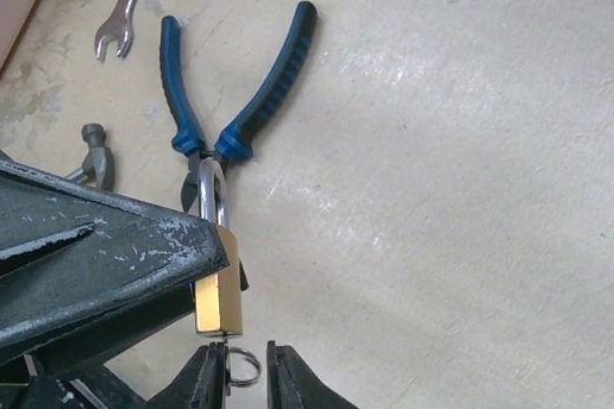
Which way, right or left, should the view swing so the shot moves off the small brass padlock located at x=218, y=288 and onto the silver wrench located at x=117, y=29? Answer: Left
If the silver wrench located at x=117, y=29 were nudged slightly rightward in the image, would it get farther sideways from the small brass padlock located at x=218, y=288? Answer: No
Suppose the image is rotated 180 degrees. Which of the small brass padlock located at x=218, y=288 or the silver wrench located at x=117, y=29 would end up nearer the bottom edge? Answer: The silver wrench
